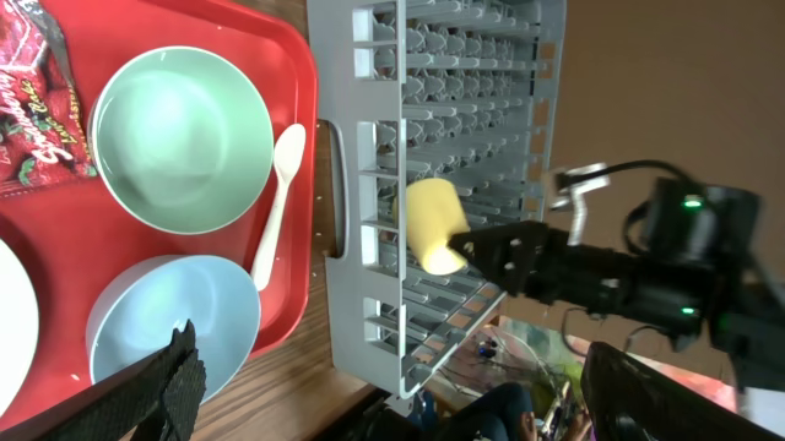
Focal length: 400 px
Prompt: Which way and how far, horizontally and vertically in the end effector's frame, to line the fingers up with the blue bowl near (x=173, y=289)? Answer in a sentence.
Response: Move the gripper 170 millimetres left and 110 millimetres down.

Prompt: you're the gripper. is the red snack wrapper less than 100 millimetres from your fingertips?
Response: no

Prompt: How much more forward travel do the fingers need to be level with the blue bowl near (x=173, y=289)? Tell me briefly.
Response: 180 millimetres or so.

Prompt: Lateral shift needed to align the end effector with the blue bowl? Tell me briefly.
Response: For the blue bowl: 170 millimetres left.

